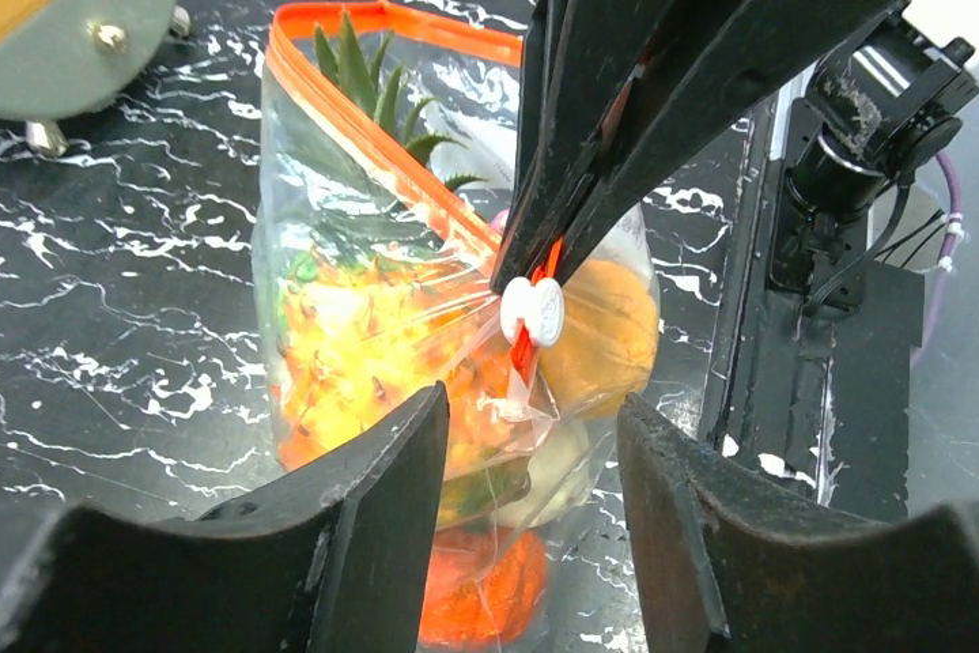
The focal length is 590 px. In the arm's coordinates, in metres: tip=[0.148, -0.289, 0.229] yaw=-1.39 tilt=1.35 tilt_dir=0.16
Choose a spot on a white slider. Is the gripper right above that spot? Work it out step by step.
White slider: pixel (529, 302)
Going straight down, the gripper lands at: (529, 406)
Offset right in the image ≈ -0.002 m
Offset up in the image ≈ 0.013 m
Image right, in the arm's axes = (cos(yaw), sin(yaw)) = (cos(-1.39), sin(-1.39)) = (0.180, -0.984)
Image up, in the arm's axes = (-sin(yaw), cos(yaw)) = (0.984, 0.180)
Move = offset right * image right + offset up * image up = -0.002 * (0.180, -0.984) + 0.013 * (0.984, 0.180) = (0.012, 0.004) m
Goal = tip + move = (0.148, -0.289) + (0.012, 0.004) = (0.160, -0.285) m
Length of the move = sqrt(0.012^2 + 0.004^2) = 0.013 m
Lined up (within 0.02 m)? 0.013 < 0.02, so yes
